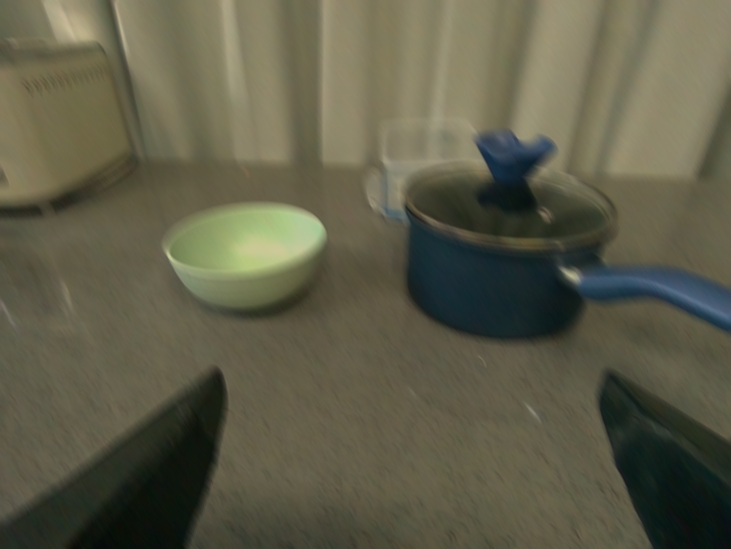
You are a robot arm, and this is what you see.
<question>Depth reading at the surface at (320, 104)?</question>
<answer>~71.6 cm</answer>
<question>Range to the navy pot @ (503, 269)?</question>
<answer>~32.1 cm</answer>
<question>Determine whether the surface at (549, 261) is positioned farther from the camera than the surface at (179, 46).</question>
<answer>No</answer>
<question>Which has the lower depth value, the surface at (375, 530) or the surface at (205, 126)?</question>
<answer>The surface at (375, 530)</answer>
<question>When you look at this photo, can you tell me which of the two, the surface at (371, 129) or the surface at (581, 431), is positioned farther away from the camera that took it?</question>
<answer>The surface at (371, 129)</answer>
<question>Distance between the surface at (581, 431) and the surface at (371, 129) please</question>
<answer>~57.9 cm</answer>
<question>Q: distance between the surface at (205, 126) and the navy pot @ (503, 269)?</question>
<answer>~63.4 cm</answer>
